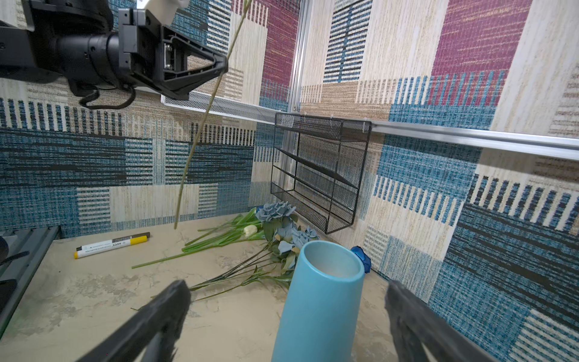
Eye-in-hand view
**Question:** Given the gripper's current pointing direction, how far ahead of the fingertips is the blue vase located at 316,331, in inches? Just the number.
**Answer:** 2.2

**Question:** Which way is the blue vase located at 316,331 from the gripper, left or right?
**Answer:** right

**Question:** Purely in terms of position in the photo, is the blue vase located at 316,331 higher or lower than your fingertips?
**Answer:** lower

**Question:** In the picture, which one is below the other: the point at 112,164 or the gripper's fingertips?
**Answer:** the gripper's fingertips

